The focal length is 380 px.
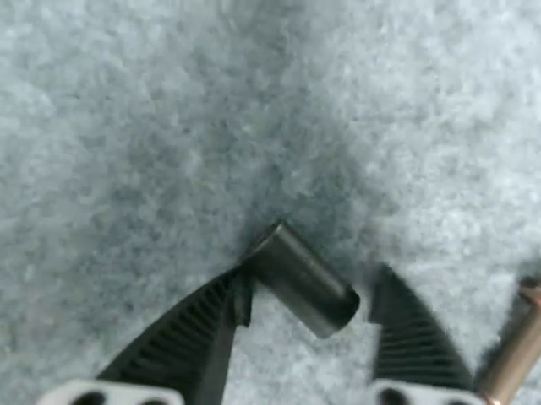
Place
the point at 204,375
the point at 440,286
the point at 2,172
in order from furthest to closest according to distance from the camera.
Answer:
1. the point at 440,286
2. the point at 2,172
3. the point at 204,375

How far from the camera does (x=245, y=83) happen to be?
12.1 centimetres

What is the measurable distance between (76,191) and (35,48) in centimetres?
4.3

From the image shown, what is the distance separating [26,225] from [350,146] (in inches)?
3.94

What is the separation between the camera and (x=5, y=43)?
0.109 meters

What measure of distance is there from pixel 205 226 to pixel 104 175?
0.109ft

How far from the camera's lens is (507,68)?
0.451ft

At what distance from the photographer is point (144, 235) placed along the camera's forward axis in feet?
0.373

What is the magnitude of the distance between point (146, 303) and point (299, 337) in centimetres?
4.8

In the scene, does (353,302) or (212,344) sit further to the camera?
(353,302)

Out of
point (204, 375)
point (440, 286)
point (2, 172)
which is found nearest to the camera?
point (204, 375)

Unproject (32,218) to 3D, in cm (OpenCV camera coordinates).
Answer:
(-7.1, 0.4, 10.9)

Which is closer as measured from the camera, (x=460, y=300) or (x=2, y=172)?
(x=2, y=172)

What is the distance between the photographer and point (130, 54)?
115 millimetres

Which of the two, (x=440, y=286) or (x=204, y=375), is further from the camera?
(x=440, y=286)

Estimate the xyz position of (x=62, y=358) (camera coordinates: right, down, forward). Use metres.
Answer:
(-0.062, 0.044, 0.109)

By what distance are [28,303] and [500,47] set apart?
6.88 inches

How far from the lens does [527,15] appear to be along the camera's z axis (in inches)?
5.52

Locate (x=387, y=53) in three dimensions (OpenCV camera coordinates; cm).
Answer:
(3.6, -5.1, 12.9)

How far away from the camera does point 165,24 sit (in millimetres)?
117

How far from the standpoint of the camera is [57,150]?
111 millimetres

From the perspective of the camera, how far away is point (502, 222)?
0.442 feet

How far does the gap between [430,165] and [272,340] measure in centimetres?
7.8
